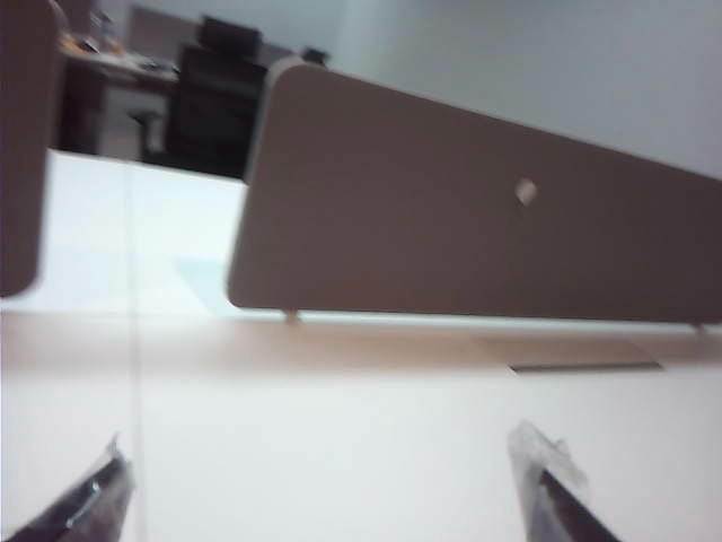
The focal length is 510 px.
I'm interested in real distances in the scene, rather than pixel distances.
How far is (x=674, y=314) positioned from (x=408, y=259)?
0.71 meters

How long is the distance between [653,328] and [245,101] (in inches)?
91.03

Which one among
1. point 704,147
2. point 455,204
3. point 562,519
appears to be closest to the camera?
point 562,519

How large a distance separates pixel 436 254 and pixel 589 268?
0.34m

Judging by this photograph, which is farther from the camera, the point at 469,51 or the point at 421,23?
the point at 421,23

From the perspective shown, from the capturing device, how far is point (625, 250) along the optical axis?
937 mm

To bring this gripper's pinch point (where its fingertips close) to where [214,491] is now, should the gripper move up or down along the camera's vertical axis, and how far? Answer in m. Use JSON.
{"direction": "down", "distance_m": 0.145}

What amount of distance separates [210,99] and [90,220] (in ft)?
6.81

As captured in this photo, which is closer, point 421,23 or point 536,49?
point 536,49

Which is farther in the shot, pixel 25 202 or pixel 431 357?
pixel 431 357

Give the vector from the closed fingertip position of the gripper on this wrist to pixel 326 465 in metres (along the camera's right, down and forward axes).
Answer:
(-0.033, 0.147, 0.395)

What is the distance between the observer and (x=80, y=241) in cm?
77.6

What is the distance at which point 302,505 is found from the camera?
441mm

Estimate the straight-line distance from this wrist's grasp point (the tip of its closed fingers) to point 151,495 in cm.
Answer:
38.0

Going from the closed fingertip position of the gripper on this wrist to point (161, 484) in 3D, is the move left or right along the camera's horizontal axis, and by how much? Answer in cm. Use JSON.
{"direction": "left", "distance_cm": 16.1}

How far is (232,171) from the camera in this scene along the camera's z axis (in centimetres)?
288.0

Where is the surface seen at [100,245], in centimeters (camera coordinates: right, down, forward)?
(-40.9, -4.1, 78.2)

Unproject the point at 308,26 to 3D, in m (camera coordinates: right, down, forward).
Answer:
(-0.424, -1.680, 3.517)

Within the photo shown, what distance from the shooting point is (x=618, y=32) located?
166.9cm

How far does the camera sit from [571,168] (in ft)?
2.58

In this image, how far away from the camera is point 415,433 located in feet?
1.88

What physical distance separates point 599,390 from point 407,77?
7.677ft

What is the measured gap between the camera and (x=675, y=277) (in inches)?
41.09

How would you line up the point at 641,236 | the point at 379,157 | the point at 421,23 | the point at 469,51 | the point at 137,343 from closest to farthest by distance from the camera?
the point at 137,343 < the point at 379,157 < the point at 641,236 < the point at 469,51 < the point at 421,23

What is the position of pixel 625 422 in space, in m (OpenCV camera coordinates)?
(0.358, 0.211, 0.723)

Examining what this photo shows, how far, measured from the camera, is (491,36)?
7.275 feet

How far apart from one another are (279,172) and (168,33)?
3558mm
